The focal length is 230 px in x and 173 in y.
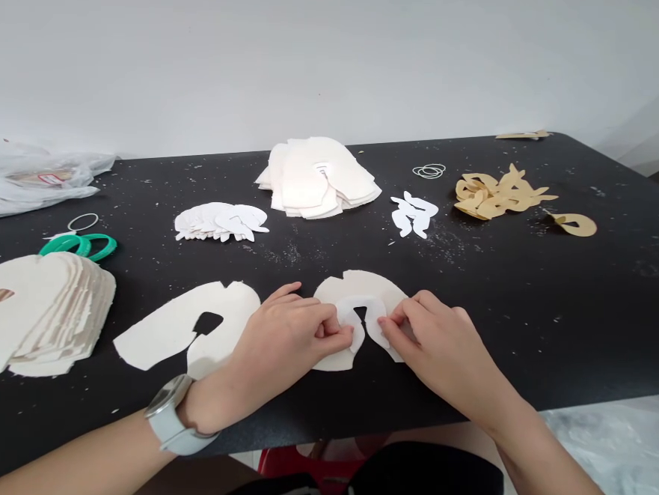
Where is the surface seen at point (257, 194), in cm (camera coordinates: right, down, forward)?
(-12.7, -12.4, 40.7)

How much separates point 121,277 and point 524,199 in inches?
24.52

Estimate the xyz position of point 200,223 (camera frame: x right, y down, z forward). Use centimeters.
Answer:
(-18.6, -4.5, 32.6)

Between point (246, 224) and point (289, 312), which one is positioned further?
point (246, 224)

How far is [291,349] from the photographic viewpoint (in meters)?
0.186

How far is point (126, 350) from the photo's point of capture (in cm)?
22.9

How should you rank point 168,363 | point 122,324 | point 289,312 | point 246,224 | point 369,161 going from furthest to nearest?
point 369,161 → point 246,224 → point 122,324 → point 168,363 → point 289,312

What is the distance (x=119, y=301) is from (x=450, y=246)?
0.439 metres

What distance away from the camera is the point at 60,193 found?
37.4 centimetres

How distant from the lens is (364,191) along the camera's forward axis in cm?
37.9

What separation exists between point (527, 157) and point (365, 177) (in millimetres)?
385

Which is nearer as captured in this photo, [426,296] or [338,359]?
[338,359]

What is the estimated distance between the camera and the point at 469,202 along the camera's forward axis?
1.296ft

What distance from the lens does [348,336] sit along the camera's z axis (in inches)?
8.98

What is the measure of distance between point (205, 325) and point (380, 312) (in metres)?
0.195

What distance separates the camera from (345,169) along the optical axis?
0.360 meters

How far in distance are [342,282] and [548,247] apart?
30.4 centimetres

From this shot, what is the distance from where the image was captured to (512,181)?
1.410 ft

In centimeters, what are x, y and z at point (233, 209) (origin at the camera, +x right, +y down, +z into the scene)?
(-14.9, -7.7, 35.3)

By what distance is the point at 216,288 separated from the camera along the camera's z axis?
27.9cm

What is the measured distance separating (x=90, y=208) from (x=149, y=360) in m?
0.364

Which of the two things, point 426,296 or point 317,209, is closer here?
point 426,296

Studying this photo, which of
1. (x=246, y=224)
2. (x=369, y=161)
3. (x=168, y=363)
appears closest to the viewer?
(x=168, y=363)
